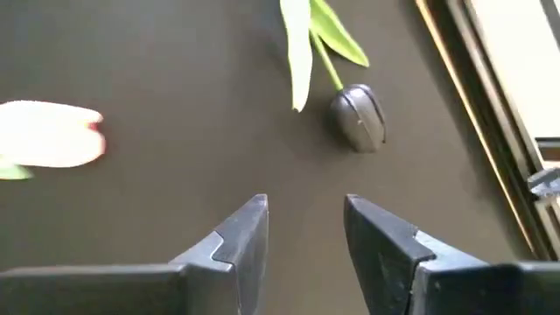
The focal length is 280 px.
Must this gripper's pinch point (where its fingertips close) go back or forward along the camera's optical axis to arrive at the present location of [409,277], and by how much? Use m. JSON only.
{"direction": "back", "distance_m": 0.046}

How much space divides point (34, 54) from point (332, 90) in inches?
7.55

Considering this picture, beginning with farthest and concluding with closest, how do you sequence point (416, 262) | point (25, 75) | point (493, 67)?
point (493, 67) → point (25, 75) → point (416, 262)

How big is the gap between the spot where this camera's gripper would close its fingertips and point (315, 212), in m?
0.101

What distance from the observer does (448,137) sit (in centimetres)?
22.5

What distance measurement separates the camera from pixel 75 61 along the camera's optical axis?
17.6 centimetres

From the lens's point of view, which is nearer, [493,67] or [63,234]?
[63,234]

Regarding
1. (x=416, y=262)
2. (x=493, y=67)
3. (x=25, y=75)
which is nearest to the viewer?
(x=416, y=262)

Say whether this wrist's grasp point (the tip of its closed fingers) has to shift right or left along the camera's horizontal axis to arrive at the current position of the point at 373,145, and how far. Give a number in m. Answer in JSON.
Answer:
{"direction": "right", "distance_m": 0.049}

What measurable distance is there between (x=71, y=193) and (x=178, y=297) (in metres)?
0.187

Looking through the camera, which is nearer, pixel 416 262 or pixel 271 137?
pixel 416 262

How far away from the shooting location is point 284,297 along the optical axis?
205 millimetres

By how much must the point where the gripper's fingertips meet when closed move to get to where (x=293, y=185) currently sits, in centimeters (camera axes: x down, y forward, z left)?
(0.1, 9.5, 0.4)

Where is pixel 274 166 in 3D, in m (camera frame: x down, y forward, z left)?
(0.006, 0.201, 0.007)

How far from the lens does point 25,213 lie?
0.174 metres

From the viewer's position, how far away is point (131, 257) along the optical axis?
0.186m

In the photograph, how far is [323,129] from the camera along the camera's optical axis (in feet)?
0.678

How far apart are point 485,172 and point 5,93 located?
0.343 metres

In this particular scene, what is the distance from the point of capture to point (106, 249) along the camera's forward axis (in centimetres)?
18.3

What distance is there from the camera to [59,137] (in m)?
0.155

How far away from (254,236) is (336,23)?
16.9 cm

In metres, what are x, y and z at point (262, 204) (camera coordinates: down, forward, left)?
(0.015, 0.094, 0.007)

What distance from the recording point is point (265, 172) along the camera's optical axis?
0.200m

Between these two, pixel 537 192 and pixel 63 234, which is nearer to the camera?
pixel 63 234

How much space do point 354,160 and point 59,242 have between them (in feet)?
0.668

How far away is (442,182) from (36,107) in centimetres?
27.8

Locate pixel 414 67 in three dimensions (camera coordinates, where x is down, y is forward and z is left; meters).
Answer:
(-0.070, 0.218, -0.100)
